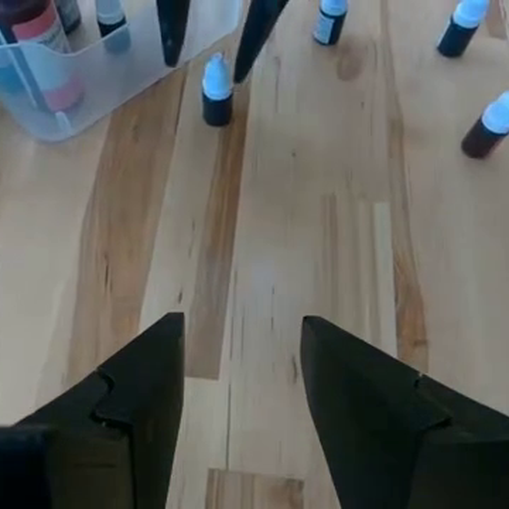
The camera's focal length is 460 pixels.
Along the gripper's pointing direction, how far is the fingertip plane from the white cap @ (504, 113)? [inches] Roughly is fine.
7
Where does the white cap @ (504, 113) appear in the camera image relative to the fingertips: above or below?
above
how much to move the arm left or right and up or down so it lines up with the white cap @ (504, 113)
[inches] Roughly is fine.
6 right, 2 up
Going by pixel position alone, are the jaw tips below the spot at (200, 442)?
no
